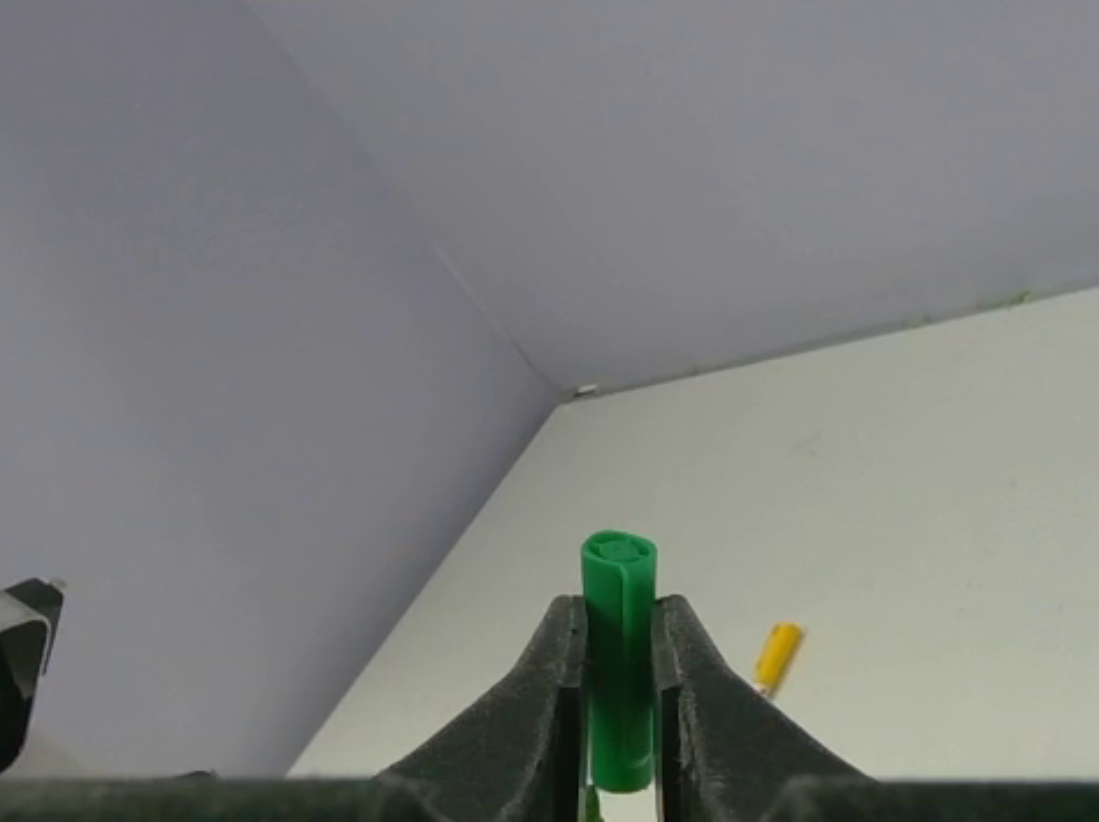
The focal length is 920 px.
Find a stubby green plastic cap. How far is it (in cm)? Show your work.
Position in the image: (616, 558)
Endpoints: (619, 532), (619, 790)
Apparent size = 790 - 532 = 258 px
Actual size ~ 4.1 cm
Depth = focal length * actual size / apparent size = 920 * 4.1 / 258 = 14.6 cm
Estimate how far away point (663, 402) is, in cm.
83.6
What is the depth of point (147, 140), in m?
0.731
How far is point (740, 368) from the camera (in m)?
0.794
